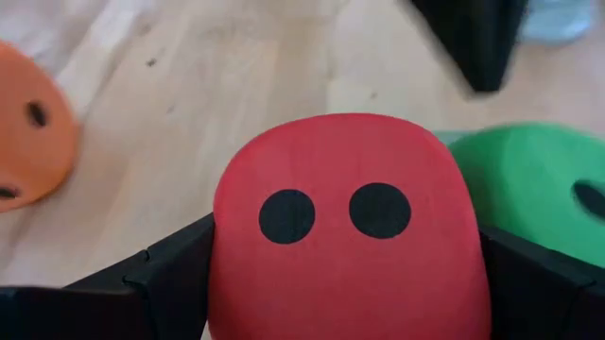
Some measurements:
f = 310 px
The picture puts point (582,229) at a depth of 108 mm.
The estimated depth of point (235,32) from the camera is 291 mm.
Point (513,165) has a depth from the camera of 121 mm.
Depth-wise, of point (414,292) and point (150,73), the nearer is point (414,292).
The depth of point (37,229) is 194 mm.
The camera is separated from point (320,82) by 259 mm.
